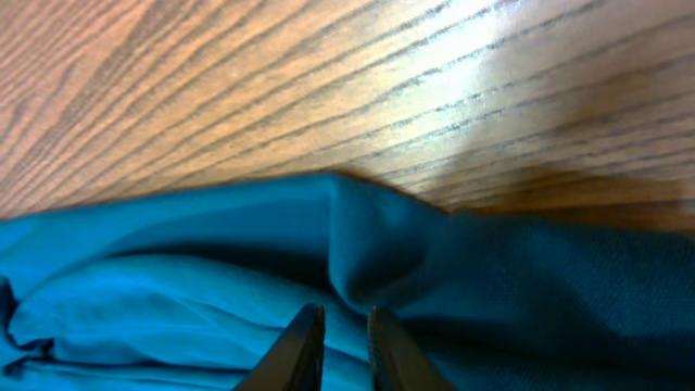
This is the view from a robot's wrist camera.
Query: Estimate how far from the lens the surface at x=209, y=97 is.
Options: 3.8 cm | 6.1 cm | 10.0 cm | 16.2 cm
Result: 16.2 cm
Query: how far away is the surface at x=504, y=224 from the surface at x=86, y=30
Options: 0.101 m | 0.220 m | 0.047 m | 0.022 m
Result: 0.220 m
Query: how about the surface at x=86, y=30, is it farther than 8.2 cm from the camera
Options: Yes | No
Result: Yes
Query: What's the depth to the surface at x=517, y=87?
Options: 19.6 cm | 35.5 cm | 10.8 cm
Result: 10.8 cm
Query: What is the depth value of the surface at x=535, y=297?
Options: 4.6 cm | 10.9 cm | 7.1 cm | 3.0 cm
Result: 10.9 cm
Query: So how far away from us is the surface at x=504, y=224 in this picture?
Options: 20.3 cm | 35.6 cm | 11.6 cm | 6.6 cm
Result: 11.6 cm
